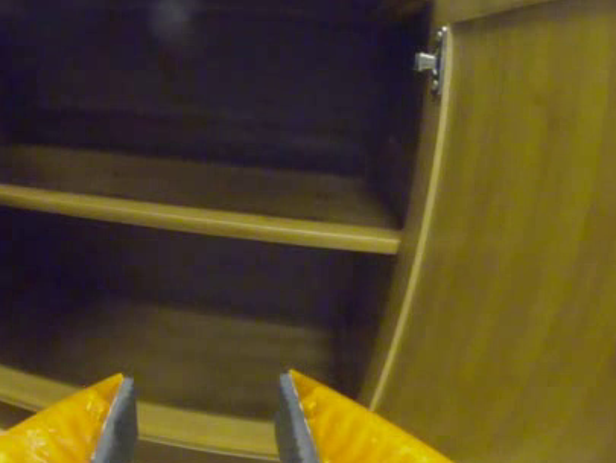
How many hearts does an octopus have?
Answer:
An octopus has three hearts.
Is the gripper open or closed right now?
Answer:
The gripper is open, with a wide gap between its two fingers.
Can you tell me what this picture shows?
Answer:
It shows the dim inside of an open wooden cabinet with empty shelves, a wooden panel with a metal fitting on the right, and two orange and grey gripper fingers at the bottom.
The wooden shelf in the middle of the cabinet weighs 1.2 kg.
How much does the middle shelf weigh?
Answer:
The middle shelf weighs 1.2 kg.
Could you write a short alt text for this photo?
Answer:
An open gripper with orange fingers faces the empty shelves of a wooden cabinet.
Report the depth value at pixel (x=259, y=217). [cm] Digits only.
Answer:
39.1
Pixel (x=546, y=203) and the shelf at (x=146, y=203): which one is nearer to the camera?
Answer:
pixel (x=546, y=203)
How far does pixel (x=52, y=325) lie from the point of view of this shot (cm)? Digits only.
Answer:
61.4
